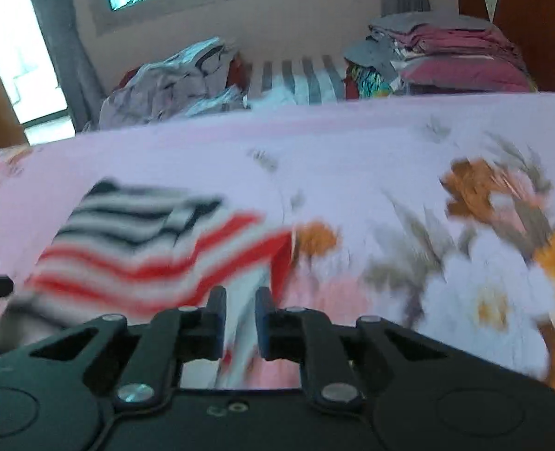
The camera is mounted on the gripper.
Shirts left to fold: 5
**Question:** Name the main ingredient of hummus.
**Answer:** Chickpeas

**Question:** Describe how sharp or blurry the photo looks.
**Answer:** Blurry, with motion streaks

**Question:** Estimate depth: the garment at <154, 250>. Report lengths in cm.
**Answer:** 27.1cm

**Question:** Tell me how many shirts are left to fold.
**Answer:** There are 5 shirts left to fold.

**Question:** Compute the depth of pixel <286, 220> in camera coordinates. Report lengths in cm.
**Answer:** 33.3cm

**Question:** distance from camera to pixel <197, 124>? Report lengths in cm.
**Answer:** 51.3cm

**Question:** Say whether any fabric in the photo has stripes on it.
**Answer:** Yes, there is striped fabric in the photo.

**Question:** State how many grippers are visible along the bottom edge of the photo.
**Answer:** There are two black grippers along the bottom edge.

